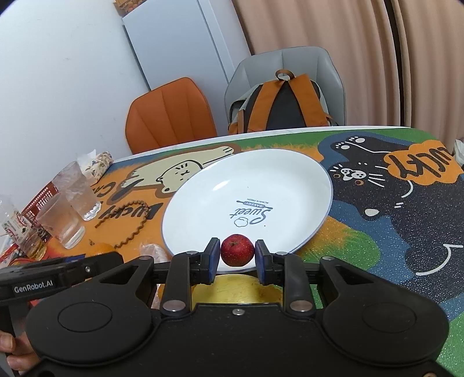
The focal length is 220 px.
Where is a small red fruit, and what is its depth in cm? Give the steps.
Location: (237, 249)
Edge pixels: (237, 234), (237, 266)
Size in pixels = 266 - 234 = 32 px
Real size ≈ 2.0 cm
Distance from the camera = focal length × real size / size in pixels = 220 × 2.0 / 32 = 13.8 cm
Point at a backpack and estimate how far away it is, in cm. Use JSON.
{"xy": [279, 103], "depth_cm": 65.5}
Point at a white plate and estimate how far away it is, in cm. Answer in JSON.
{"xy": [271, 195], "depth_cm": 28.3}
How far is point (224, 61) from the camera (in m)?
0.923
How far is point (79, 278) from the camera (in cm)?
12.1
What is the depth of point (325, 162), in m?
0.318
